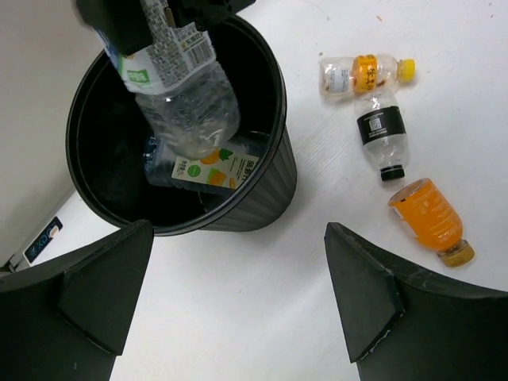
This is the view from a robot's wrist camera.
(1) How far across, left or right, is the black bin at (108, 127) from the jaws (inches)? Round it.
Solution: Left: 7 in
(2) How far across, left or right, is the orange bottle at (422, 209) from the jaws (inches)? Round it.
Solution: Right: 9 in
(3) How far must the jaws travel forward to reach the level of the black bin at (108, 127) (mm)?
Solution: About 216 mm
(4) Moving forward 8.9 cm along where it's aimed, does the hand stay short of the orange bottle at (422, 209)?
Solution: Yes
